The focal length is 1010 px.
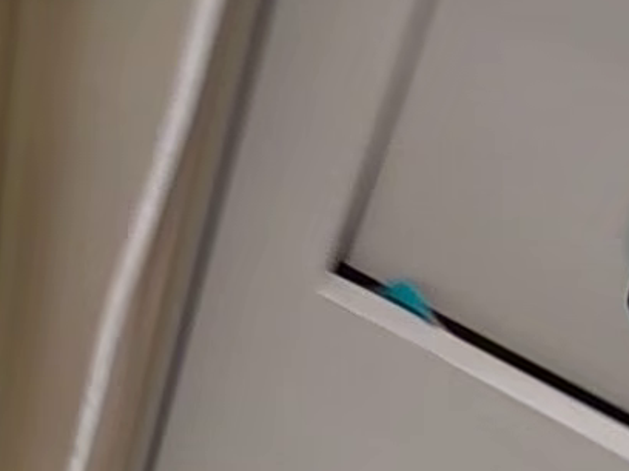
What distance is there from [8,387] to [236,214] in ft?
0.462

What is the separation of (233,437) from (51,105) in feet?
0.665

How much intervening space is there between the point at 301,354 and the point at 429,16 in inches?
6.46

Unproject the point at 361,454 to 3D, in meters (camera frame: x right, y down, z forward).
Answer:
(0.019, 0.100, 0.455)

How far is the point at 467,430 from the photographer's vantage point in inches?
16.72

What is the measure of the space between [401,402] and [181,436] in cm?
12.9

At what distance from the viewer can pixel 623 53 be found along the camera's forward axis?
0.327 metres

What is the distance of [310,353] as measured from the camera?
43.7 centimetres

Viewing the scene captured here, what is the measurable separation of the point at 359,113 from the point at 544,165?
0.218ft

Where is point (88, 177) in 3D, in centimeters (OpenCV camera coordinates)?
(-8.7, -2.2, 36.9)

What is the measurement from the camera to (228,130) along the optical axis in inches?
15.41

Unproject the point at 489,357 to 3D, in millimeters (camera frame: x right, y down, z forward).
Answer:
(67, 50, 413)

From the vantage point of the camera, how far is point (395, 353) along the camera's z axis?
41.9cm

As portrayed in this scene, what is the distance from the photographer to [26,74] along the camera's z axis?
348 mm

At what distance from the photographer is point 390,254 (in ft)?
1.341

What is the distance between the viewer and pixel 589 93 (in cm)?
33.7

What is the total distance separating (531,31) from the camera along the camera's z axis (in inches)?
13.14
